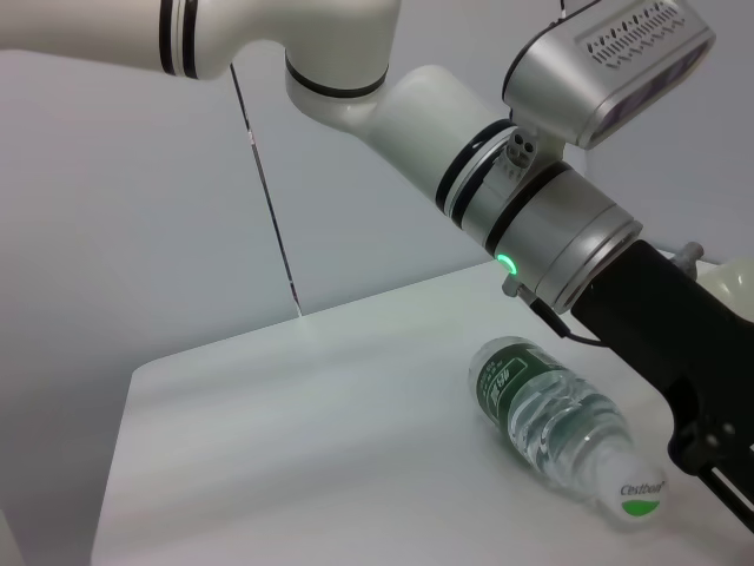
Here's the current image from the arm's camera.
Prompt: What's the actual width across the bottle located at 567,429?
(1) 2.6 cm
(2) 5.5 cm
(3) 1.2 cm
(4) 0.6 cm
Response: (2)

